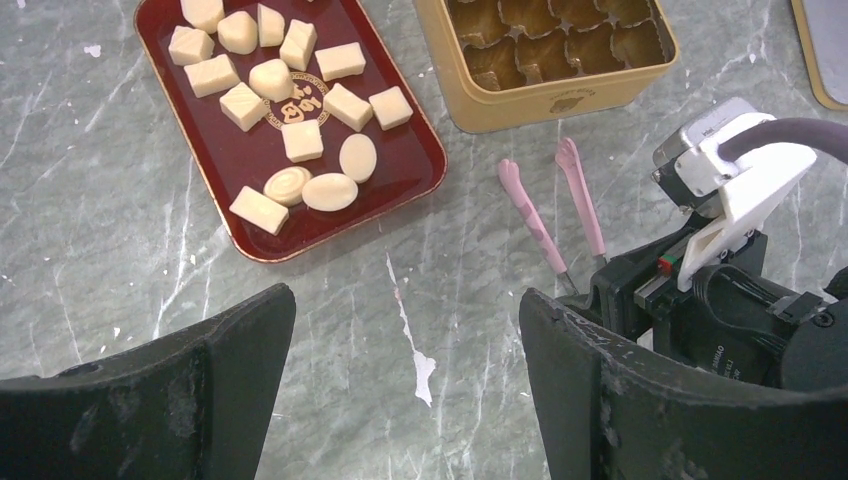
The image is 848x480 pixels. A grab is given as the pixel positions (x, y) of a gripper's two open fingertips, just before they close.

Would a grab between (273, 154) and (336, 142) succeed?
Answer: Yes

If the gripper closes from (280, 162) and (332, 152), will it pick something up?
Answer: Yes

